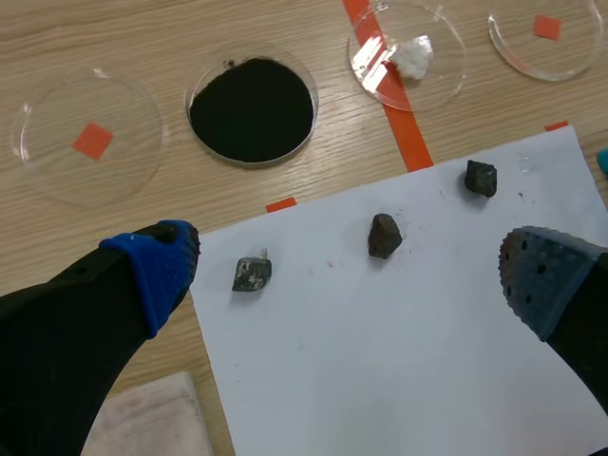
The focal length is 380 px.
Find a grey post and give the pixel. No grey post visible
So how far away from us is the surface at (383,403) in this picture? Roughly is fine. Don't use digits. Twenty-three centimetres
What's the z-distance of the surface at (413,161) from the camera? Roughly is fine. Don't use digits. Twenty-six centimetres
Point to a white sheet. (380,370)
